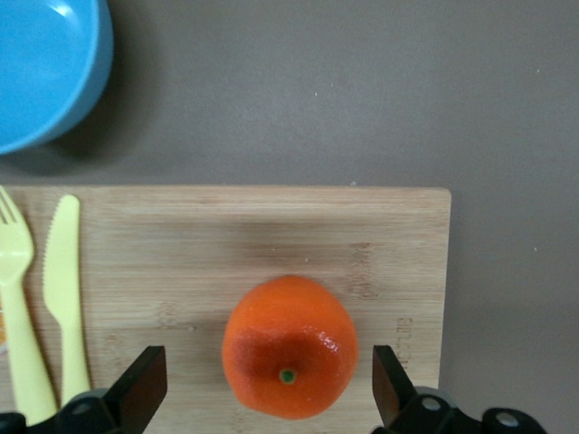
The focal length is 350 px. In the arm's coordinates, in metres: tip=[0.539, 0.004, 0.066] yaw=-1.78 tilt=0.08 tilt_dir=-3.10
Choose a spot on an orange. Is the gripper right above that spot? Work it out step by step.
Orange: at (290, 341)
Where the gripper would land: (270, 349)
Offset right in the image ≈ 0.010 m
Offset up in the image ≈ 0.004 m
Image right, in the arm's axes = (cos(yaw), sin(yaw)) = (cos(-1.78), sin(-1.78)) = (-0.208, -0.978)
Image up, in the arm's axes = (-sin(yaw), cos(yaw)) = (0.978, -0.208)
Move = offset right × image right + offset up × image up = 0.010 × (-0.208, -0.978) + 0.004 × (0.978, -0.208) = (0.002, -0.011) m
New position = tip + move = (0.539, 0.004) + (0.002, -0.011) = (0.541, -0.007) m
Length of the move = √(0.002² + (-0.011)²) = 0.011 m
Lined up (within 0.02 m)? 0.011 < 0.02, so yes
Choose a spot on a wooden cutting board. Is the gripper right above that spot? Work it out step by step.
Wooden cutting board: at (174, 255)
Where the gripper would land: (270, 349)
Offset right in the image ≈ -0.060 m
Offset up in the image ≈ 0.034 m
Image right, in the arm's axes = (cos(yaw), sin(yaw)) = (cos(-1.78), sin(-1.78)) = (-0.208, -0.978)
Image up, in the arm's axes = (-sin(yaw), cos(yaw)) = (0.978, -0.208)
Move = offset right × image right + offset up × image up = -0.060 × (-0.208, -0.978) + 0.034 × (0.978, -0.208) = (0.046, 0.052) m
New position = tip + move = (0.539, 0.004) + (0.046, 0.052) = (0.585, 0.056) m
Length of the move = √(0.046² + 0.052²) = 0.069 m
Lined up (within 0.02 m)? 0.069 ≥ 0.02, so no
